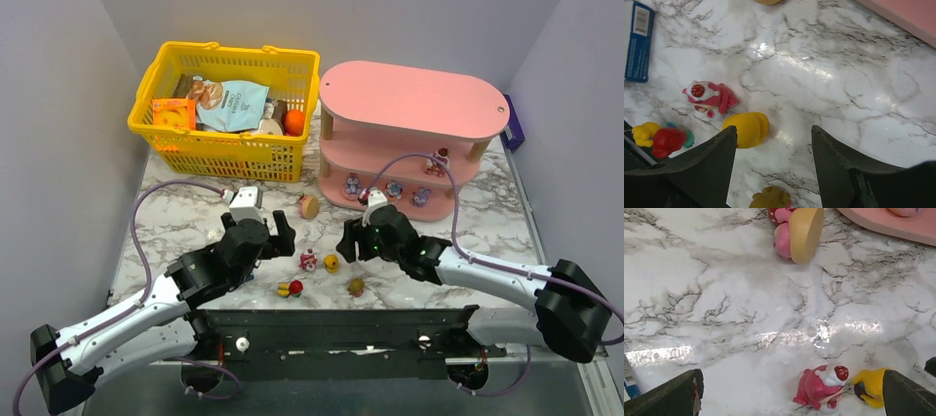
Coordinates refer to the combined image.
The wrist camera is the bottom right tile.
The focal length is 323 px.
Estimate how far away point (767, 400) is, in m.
0.31
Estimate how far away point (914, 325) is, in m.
0.38
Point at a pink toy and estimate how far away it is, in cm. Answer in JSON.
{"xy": [821, 386], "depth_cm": 27.1}
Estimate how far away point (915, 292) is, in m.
0.38
